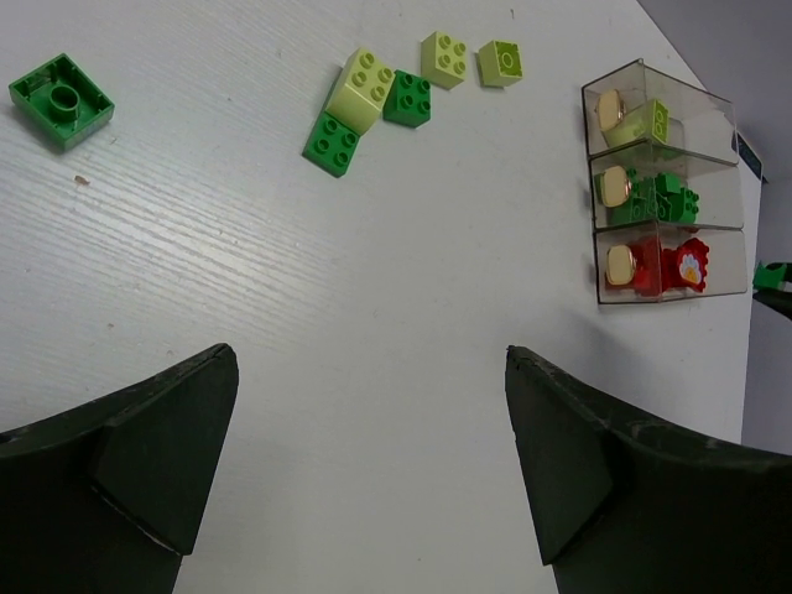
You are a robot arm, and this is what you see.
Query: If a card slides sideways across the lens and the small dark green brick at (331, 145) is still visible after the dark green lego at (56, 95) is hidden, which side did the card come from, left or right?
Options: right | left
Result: left
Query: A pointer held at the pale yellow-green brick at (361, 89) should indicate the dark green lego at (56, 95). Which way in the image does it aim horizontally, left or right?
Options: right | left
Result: left
